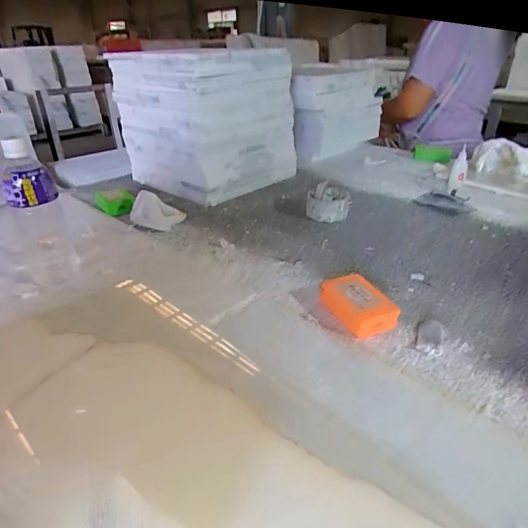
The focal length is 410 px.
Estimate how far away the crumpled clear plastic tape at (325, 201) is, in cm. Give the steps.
Endpoints: (305, 202), (351, 202)
Real size ≈ 9.1 cm
Apparent size = 351 - 305 = 46 px
Distance from the camera = focal length · real size / apparent size = 410 · 9.1 / 46 = 81.1 cm
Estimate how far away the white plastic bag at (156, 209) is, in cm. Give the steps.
Endpoints: (138, 192), (183, 221)
Real size ≈ 10.3 cm
Apparent size = √((183 - 138)² + (221 - 192)²) = 54 px
Distance from the camera = focal length · real size / apparent size = 410 · 10.3 / 54 = 78.2 cm
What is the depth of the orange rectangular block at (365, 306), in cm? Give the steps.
Endpoints: (326, 279), (383, 333)
Real size ≈ 10.2 cm
Apparent size = √((383 - 326)² + (333 - 279)²) = 79 px
Distance from the camera = focal length · real size / apparent size = 410 · 10.2 / 79 = 52.9 cm
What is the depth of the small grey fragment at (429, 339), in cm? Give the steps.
Endpoints: (429, 318), (429, 355)
Real size ≈ 4.5 cm
Apparent size = 355 - 318 = 37 px
Distance from the camera = focal length · real size / apparent size = 410 · 4.5 / 37 = 49.9 cm
